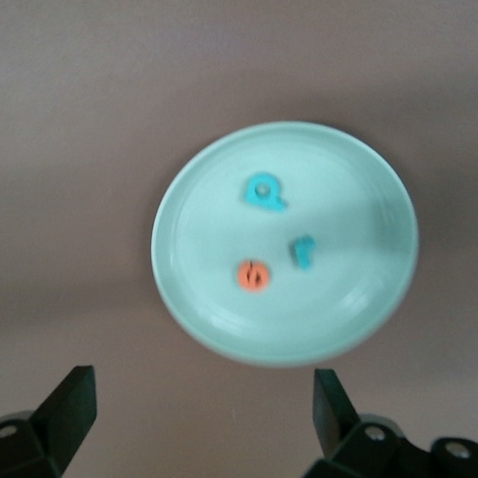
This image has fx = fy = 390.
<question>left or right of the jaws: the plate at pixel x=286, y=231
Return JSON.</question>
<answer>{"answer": "right"}</answer>
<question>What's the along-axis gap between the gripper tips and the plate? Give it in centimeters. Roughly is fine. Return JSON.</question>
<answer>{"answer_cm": 15}</answer>
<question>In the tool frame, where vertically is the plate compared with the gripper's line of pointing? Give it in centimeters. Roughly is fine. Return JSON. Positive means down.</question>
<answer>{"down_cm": -5}</answer>
